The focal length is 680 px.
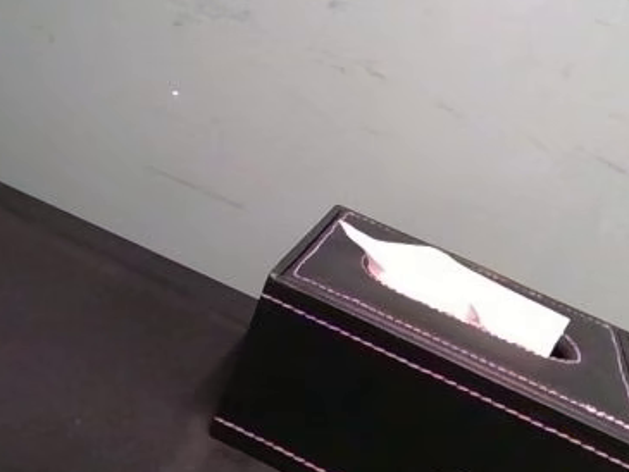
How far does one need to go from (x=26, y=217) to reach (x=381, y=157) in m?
0.354

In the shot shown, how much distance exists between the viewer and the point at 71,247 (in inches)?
17.50

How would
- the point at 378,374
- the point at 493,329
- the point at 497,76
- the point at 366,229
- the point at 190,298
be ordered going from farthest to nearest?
the point at 497,76 > the point at 190,298 > the point at 366,229 > the point at 493,329 > the point at 378,374

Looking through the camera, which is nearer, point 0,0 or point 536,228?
point 536,228

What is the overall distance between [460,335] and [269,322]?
0.281ft

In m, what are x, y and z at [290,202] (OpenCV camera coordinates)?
(-0.027, -0.035, 0.723)

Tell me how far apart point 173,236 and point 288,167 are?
0.163 m

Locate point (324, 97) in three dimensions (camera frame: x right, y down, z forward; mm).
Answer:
(9, -135, 681)

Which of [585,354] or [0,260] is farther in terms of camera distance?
[0,260]

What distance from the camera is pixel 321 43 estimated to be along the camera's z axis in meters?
0.667

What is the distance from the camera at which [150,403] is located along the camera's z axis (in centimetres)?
33.6

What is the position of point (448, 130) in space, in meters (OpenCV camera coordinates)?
(0.125, -0.099, 0.661)

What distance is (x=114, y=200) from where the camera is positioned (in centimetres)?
77.6

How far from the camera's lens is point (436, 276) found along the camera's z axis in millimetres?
343

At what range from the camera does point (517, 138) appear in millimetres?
650

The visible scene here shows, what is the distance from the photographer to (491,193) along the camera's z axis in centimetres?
67.0

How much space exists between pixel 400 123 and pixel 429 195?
7.6cm

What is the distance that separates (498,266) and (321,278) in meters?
0.419

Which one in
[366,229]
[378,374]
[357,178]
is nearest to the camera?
[378,374]

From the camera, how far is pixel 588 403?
294 millimetres

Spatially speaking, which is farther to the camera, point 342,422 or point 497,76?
point 497,76

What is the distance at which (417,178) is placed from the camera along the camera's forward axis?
682 millimetres

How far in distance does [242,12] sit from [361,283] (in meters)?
0.440
